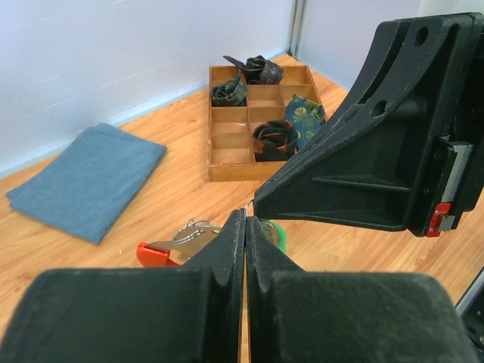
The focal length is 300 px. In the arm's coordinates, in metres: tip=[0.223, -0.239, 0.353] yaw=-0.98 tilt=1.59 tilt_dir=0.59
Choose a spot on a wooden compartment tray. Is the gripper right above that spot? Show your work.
Wooden compartment tray: at (232, 162)
Going straight down, the gripper lands at: (240, 357)
Gap right in the picture ≈ -0.026 m
Gap up in the picture ≈ 0.318 m
Picture right, in the arm's axes = (cos(yaw), sin(yaw)) = (cos(-0.98), sin(-0.98)) = (0.557, -0.830)
Picture up, in the arm's axes = (-sin(yaw), cos(yaw)) = (0.830, 0.557)
Move = gap right × picture right + gap up × picture up = -0.026 × (0.557, -0.830) + 0.318 × (0.830, 0.557) = (0.249, 0.199) m
New position = tip + move = (0.223, -0.239) + (0.249, 0.199) = (0.472, -0.040) m
Distance to move = √(0.249² + 0.199²) = 0.319 m
Lined up (within 0.02 m)? 0.319 ≥ 0.02, so no
